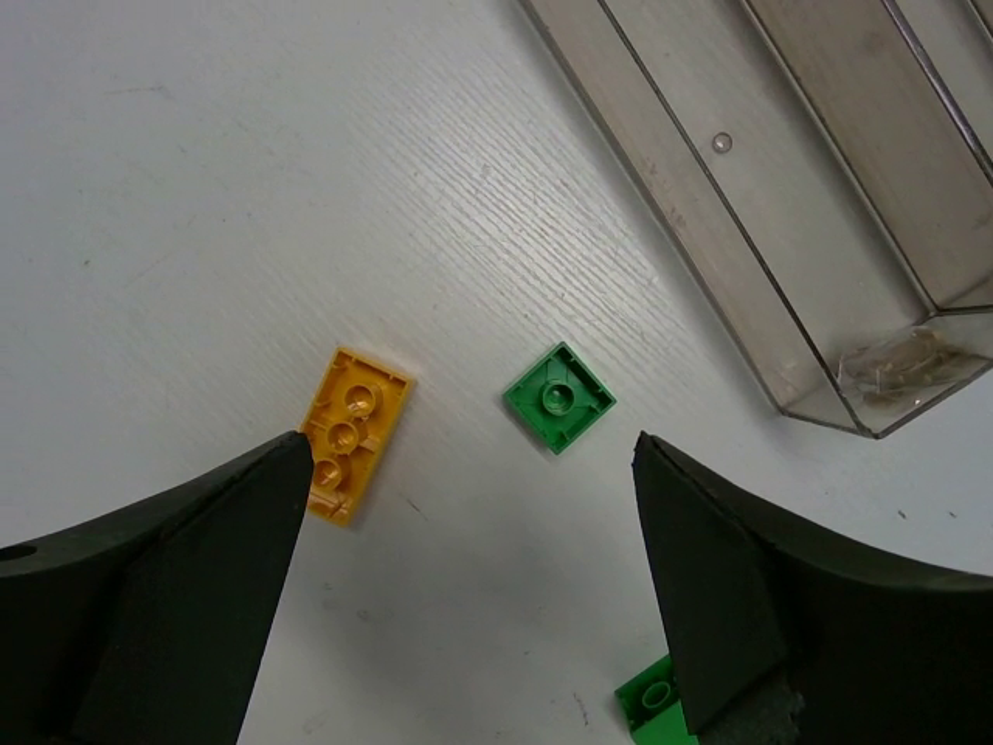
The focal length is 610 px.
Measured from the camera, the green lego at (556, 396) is 242 mm away.
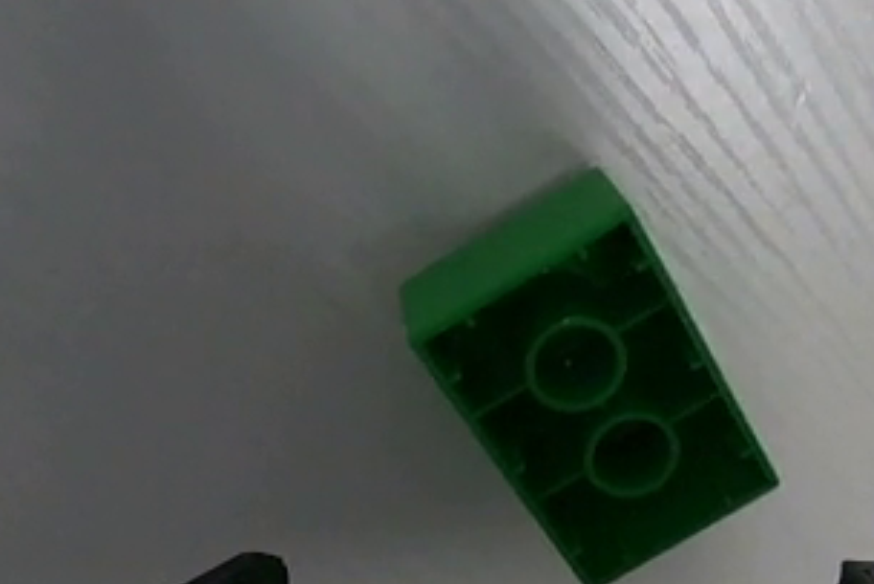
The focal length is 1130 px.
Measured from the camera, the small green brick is 144 mm away.
